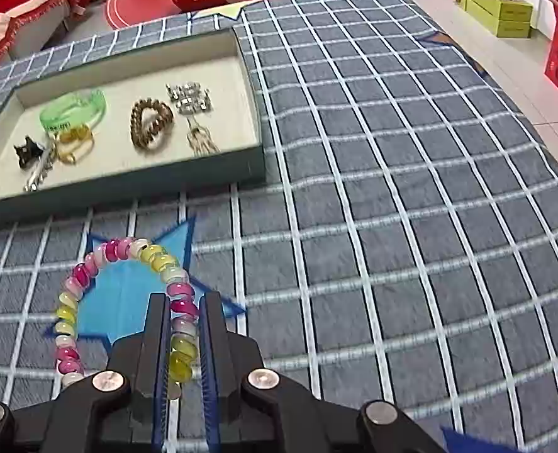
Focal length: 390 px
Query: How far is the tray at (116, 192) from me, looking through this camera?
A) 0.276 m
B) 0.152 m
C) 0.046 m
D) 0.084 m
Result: A
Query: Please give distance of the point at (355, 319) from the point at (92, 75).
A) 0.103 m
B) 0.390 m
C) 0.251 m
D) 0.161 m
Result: B
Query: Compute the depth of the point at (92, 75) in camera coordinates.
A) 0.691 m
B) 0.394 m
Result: B
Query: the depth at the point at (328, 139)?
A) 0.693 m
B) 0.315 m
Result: B
